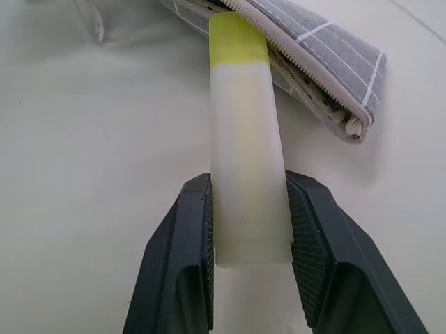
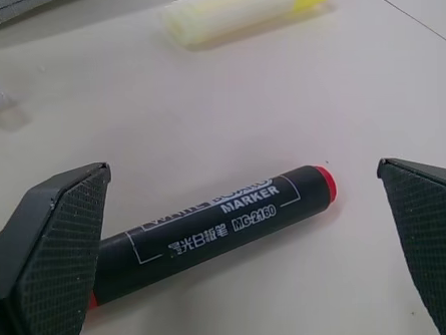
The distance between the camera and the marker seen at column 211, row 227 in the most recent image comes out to 13 cm.
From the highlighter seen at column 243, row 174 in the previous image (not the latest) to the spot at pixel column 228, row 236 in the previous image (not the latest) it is 2 cm.
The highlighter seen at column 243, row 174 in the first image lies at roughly 9 cm from the camera.
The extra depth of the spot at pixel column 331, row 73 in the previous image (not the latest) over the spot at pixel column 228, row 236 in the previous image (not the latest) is 3 cm.
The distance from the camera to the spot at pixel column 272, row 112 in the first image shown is 10 cm.
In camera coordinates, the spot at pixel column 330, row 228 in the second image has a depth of 16 cm.
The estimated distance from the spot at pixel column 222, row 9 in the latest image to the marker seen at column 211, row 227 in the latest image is 13 cm.
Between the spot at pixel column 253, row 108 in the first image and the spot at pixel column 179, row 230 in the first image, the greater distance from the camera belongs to the spot at pixel column 253, row 108 in the first image.
